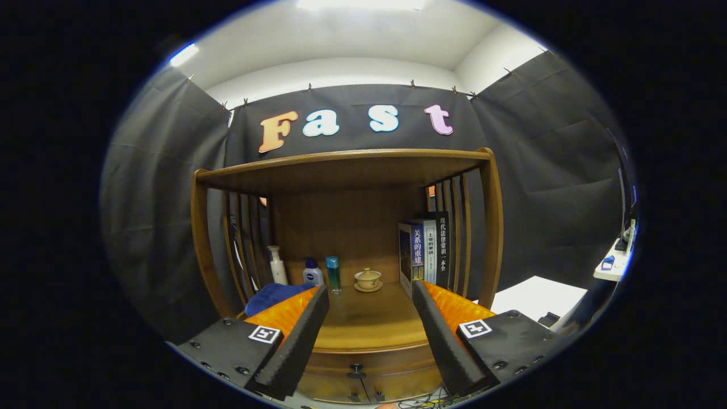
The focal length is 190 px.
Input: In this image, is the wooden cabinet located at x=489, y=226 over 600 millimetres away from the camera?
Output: Nope
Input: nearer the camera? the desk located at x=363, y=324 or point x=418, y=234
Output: The desk located at x=363, y=324 is in front.
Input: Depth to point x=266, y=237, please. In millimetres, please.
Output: That's 545 millimetres.
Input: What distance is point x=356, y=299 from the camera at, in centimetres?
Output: Roughly 49.2 centimetres.
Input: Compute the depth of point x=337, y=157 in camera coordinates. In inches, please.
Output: That's 10.4 inches.
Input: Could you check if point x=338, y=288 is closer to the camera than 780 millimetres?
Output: Yep
